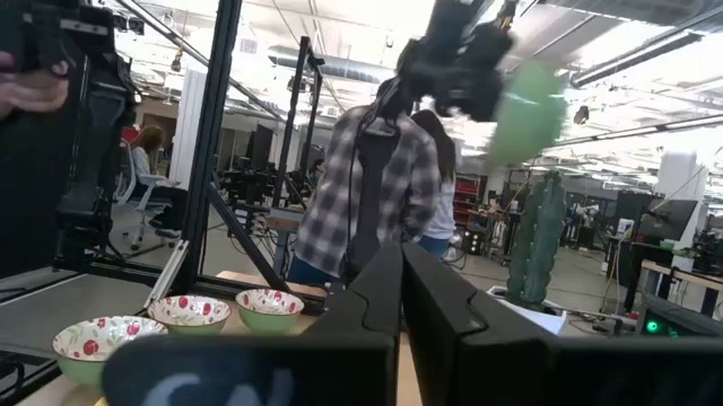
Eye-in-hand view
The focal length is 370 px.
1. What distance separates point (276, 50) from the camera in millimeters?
Maybe 4183 millimeters.
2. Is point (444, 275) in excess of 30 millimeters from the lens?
Yes.
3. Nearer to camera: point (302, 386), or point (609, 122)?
Going with point (302, 386).
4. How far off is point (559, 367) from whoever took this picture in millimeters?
Approximately 35 millimeters.
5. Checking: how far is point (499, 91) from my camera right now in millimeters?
Estimated at 454 millimeters.
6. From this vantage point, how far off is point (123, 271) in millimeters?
Its depth is about 690 millimeters.
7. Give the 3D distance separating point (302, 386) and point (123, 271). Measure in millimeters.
I'd say 801 millimeters.
